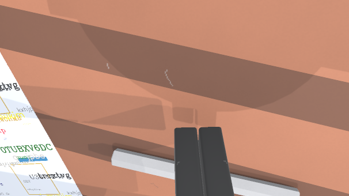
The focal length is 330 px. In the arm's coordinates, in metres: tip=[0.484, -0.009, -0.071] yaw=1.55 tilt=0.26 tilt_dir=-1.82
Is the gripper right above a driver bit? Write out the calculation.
Driver bit: pixel (167, 171)
Spot straight below the gripper: (202, 119)
Offset right in the image ≈ -0.013 m
Offset up in the image ≈ -0.026 m
Image right, in the arm's axes = (cos(yaw), sin(yaw)) = (cos(1.55), sin(1.55)) = (0.021, 1.000)
Image up, in the arm's axes = (-sin(yaw), cos(yaw)) = (-1.000, 0.021)
Move = offset right × image right + offset up × image up = -0.013 × (0.021, 1.000) + (-0.026) × (-1.000, 0.021) = (0.026, -0.014) m
Target = tip + move = (0.484, -0.009) + (0.026, -0.014) = (0.510, -0.023) m
Length of the move = √(0.026² + (-0.014)²) = 0.030 m
Lined up (within 0.02 m)? 0.030 ≥ 0.02, so no
